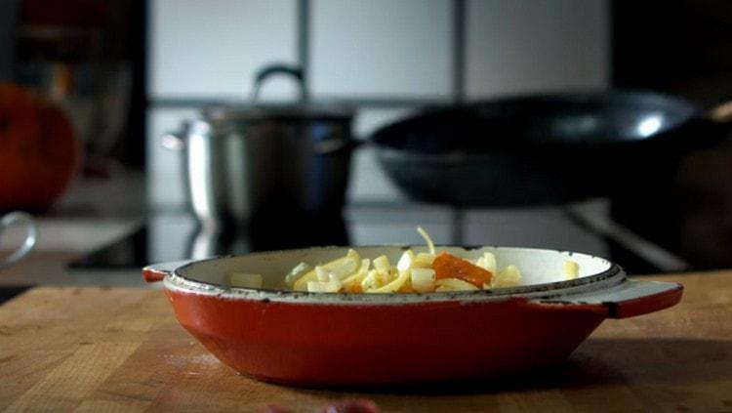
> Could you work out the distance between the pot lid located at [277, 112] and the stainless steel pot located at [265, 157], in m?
~0.056 metres
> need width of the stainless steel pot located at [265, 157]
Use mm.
Around 199 millimetres across.
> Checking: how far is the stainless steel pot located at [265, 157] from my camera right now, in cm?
It's roughly 236.7 centimetres from the lens.
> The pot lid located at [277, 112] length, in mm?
That's around 174 millimetres.
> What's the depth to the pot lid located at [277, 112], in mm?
2378 millimetres or so.
